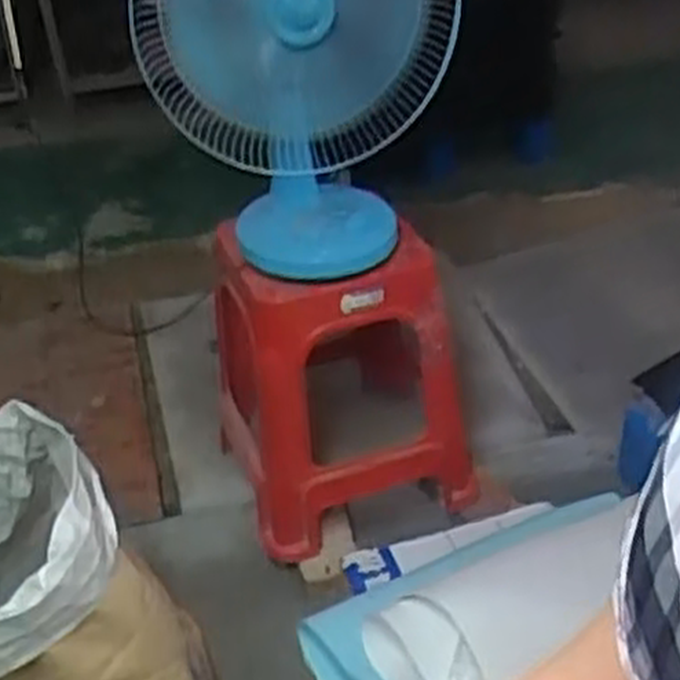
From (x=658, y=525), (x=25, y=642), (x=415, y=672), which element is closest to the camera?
(x=658, y=525)

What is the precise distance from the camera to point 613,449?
2.09m

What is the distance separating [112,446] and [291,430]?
541 millimetres

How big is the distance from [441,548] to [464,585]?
0.25m

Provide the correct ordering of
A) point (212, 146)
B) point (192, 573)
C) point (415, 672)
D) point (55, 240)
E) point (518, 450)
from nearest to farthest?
point (415, 672) → point (212, 146) → point (192, 573) → point (518, 450) → point (55, 240)

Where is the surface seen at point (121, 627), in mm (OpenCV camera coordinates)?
(-248, 327, 1165)

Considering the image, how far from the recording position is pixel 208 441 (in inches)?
79.64

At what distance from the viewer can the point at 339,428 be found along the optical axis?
197.0 cm

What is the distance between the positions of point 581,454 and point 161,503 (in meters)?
0.84

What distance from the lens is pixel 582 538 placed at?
4.941ft

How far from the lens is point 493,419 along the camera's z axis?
82.21 inches

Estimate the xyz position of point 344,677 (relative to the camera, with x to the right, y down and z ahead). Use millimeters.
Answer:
(6, 453, 1371)

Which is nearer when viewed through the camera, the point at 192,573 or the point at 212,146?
the point at 212,146

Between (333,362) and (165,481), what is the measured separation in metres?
0.40

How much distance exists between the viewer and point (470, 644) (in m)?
1.29

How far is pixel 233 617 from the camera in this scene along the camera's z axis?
1.68m

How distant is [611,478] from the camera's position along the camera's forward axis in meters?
2.06

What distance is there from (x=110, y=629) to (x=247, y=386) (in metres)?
0.84

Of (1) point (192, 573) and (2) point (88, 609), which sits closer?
(2) point (88, 609)

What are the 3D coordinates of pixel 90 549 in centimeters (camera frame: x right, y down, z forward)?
(-26.6, 22.4, 109.5)

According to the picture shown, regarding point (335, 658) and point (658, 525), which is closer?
point (658, 525)

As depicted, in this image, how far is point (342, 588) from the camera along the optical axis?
5.550ft

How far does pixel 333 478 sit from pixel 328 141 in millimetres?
551
